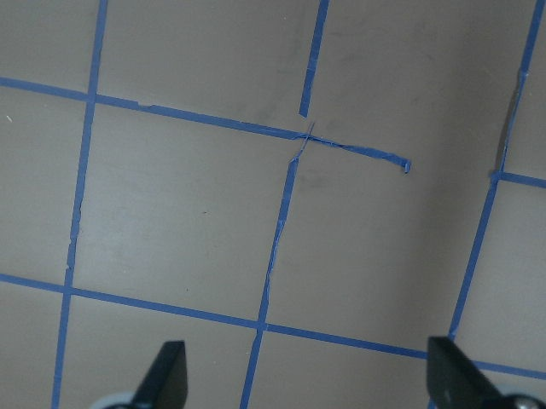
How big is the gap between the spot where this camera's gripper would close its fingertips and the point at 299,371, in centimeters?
37.7

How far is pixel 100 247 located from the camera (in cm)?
48.4

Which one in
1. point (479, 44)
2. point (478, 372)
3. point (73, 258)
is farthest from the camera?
point (73, 258)

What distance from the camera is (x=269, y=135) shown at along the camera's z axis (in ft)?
1.515

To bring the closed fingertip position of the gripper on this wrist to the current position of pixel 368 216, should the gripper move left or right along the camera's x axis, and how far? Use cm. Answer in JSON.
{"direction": "right", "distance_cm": 10.0}

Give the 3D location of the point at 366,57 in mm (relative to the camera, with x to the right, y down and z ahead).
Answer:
(104, -168, 447)

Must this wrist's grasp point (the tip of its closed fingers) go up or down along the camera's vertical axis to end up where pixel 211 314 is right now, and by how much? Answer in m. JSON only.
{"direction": "down", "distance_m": 0.079}

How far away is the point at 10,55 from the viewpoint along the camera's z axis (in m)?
0.453

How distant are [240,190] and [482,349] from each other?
14.33 inches

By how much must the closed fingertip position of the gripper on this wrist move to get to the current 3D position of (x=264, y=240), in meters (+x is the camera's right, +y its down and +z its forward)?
(-0.024, -0.015, 0.320)

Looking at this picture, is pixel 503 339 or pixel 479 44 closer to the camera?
pixel 479 44

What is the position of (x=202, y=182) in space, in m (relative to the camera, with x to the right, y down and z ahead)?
(-0.085, -0.028, 0.471)

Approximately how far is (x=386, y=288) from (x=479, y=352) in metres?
0.147

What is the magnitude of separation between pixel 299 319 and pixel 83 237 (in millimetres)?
284

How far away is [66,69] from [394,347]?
0.516 meters

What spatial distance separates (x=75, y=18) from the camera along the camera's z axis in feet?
1.462

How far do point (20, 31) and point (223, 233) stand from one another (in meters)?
0.328

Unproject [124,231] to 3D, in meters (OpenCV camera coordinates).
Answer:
(-0.181, 0.031, 0.481)

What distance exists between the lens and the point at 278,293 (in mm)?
490

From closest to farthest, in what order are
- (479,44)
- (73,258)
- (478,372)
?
(478,372) < (479,44) < (73,258)

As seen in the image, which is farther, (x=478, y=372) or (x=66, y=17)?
(x=66, y=17)

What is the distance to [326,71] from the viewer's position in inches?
17.72

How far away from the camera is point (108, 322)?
1.636 ft

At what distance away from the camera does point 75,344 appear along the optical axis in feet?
1.652

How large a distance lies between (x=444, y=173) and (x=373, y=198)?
0.290 ft

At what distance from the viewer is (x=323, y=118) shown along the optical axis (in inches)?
18.03

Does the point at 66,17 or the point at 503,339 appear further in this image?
the point at 503,339
